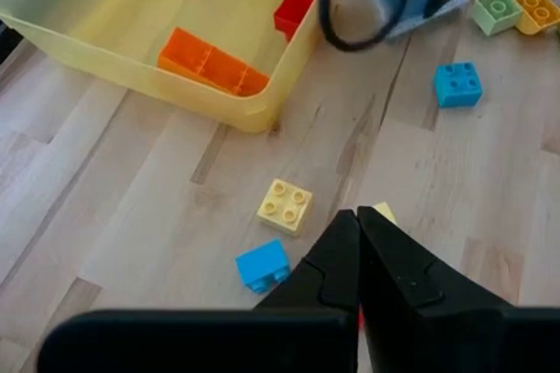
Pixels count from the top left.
Q: Am I right that the small yellow block near column 284, row 207 is wider than 5.5 centimetres? Yes or no?
A: No.
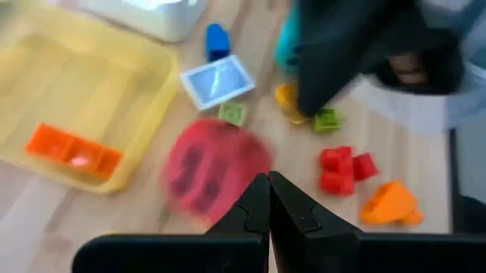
Q: Am I right that the blue block near column 218, row 45 is wider than 1 centimetre? Yes or no?
A: Yes.
